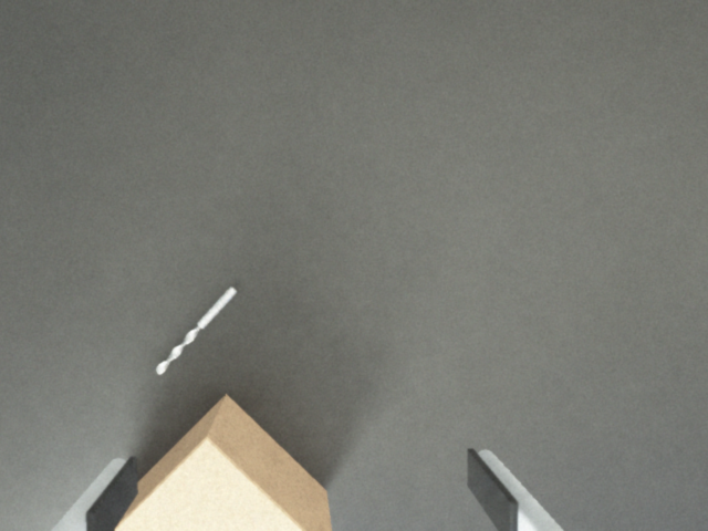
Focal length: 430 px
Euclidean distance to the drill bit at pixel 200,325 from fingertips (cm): 12
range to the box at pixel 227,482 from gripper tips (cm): 7
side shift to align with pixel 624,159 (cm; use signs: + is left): -18
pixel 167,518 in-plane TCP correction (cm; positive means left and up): (6, -5)
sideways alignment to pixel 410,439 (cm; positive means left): -6
